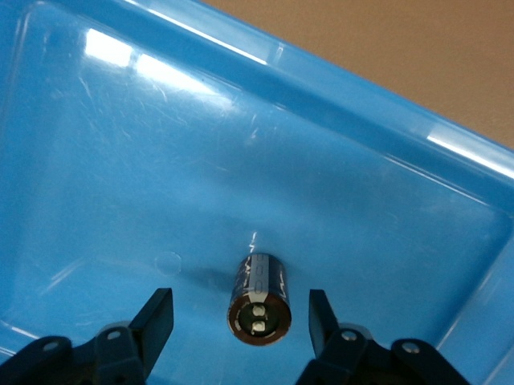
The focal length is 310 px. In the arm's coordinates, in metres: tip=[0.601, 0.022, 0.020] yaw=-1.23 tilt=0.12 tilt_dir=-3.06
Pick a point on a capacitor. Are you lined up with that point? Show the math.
Capacitor: at (259, 297)
Going straight down, the gripper lands at: (240, 313)
Offset right in the picture ≈ 0.011 m
Offset up in the picture ≈ 0.019 m
Picture right, in the arm's axes = (cos(yaw), sin(yaw)) = (cos(-1.23), sin(-1.23)) = (0.334, -0.942)
Picture up, in the arm's axes = (-sin(yaw), cos(yaw)) = (0.942, 0.334)
Move = offset right × picture right + offset up × picture up = 0.011 × (0.334, -0.942) + 0.019 × (0.942, 0.334) = (0.022, -0.004) m
New position = tip + move = (0.601, 0.022) + (0.022, -0.004) = (0.623, 0.018) m
Distance to move = √(0.022² + (-0.004)²) = 0.022 m
Lined up (within 0.02 m)? 0.022 ≥ 0.02, so no
